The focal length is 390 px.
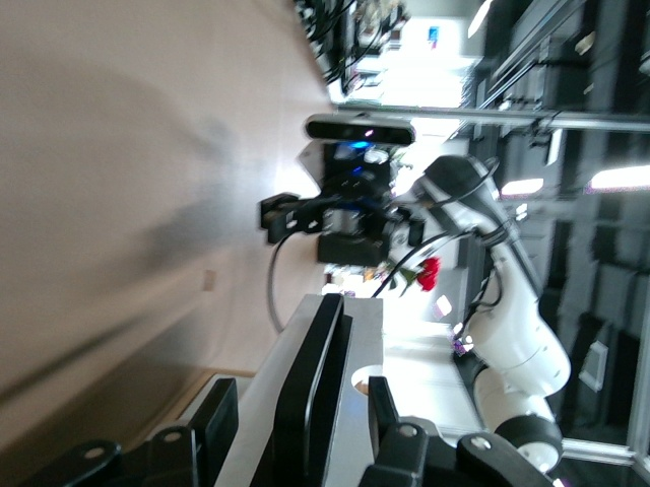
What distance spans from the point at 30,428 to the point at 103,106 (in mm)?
197

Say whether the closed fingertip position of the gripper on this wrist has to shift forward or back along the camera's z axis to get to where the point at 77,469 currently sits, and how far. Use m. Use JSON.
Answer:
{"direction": "back", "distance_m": 0.066}

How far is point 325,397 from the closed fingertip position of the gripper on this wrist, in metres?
0.064

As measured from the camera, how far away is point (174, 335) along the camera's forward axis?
1.219 feet

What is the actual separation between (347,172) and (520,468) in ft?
1.140

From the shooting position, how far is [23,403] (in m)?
0.211

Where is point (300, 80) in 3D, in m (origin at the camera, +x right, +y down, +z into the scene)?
(-0.060, -0.358, 0.838)

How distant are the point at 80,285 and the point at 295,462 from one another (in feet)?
0.570

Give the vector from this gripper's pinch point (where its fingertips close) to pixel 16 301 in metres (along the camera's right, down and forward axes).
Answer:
(-0.151, -0.034, 0.038)

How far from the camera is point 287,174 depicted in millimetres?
783

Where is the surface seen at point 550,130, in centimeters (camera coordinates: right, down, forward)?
(77.4, -40.9, 135.6)

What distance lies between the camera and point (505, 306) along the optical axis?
2.005 ft

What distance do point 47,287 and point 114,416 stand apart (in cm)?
12.3

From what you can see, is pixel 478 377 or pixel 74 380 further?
pixel 478 377

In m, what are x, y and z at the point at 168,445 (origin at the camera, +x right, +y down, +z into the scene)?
(-0.045, 0.055, 0.109)

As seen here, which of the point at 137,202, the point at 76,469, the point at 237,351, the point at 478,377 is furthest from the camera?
the point at 478,377

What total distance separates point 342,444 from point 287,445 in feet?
0.137

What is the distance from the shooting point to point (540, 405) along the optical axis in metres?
0.646

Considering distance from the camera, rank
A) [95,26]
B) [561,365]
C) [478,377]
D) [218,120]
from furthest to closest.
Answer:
[478,377]
[561,365]
[218,120]
[95,26]

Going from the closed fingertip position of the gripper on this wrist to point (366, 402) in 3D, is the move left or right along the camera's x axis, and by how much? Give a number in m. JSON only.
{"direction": "right", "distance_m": 0.034}

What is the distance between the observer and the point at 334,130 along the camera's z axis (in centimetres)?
40.2

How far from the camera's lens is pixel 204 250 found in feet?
1.396

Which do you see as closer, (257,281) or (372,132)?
(372,132)

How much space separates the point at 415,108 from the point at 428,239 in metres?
0.989

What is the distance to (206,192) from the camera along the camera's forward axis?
41.8 cm

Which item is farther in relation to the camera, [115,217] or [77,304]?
[115,217]

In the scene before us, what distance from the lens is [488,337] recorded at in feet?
2.050
